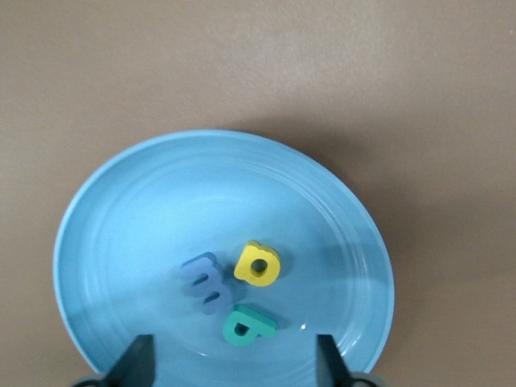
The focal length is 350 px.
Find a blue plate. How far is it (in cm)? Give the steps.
Location: (148, 205)
Edge pixels: (53, 278), (392, 278)
Span in pixels = 392 - 53 = 339 px
Physical span ≈ 19.2 cm
Depth = focal length * physical span / span in pixels = 350 * 19.2 / 339 = 19.8 cm
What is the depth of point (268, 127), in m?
0.190
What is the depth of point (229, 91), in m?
0.185
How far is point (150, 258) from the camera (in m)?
0.212
